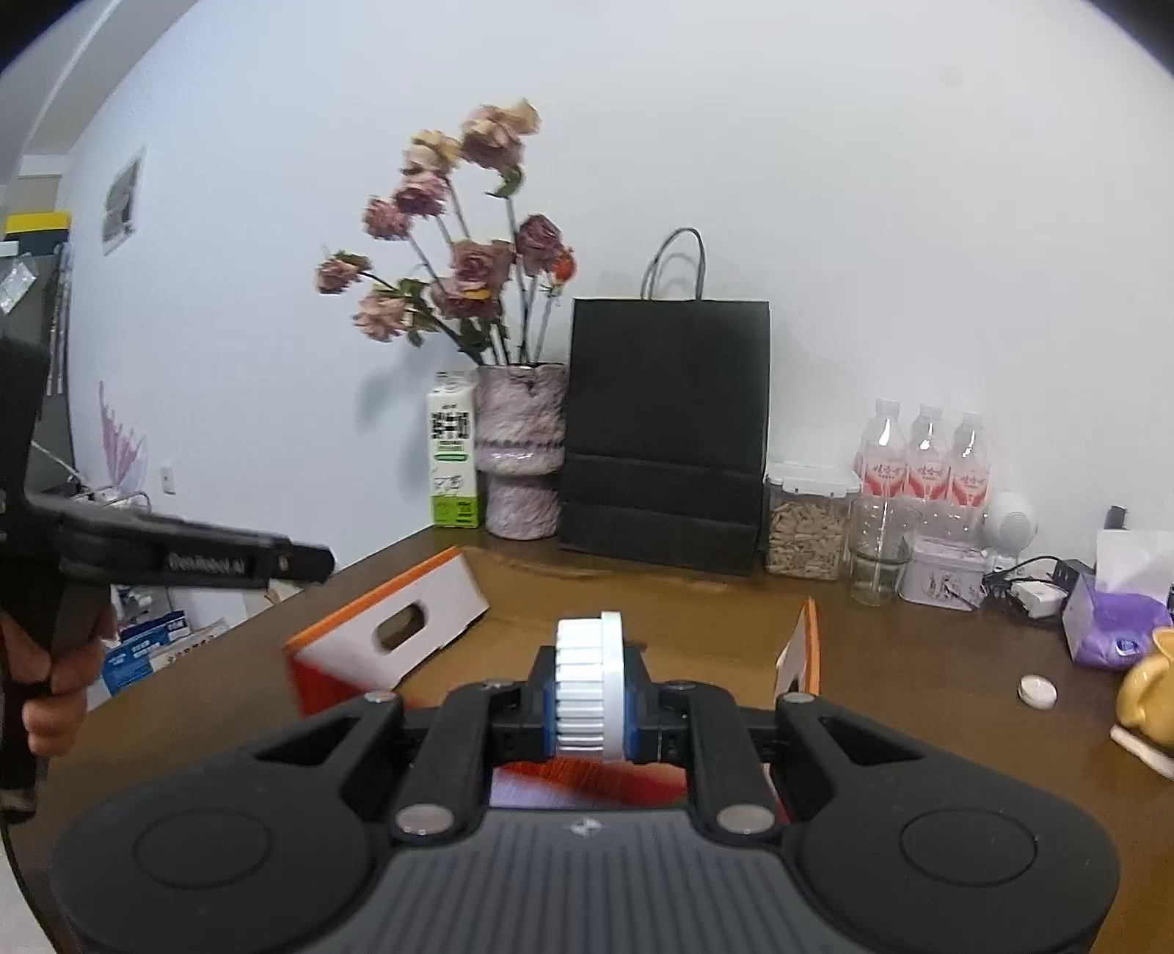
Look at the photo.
The side of the image the plastic jar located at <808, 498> must move toward to reach the white ribbed cap located at <588, 647> is the left.
Against the plastic jar, in depth from the camera, the white ribbed cap located at <588, 647> is closer.
The way the white ribbed cap located at <588, 647> must go, vertically in the frame, to land at the plastic jar is up.
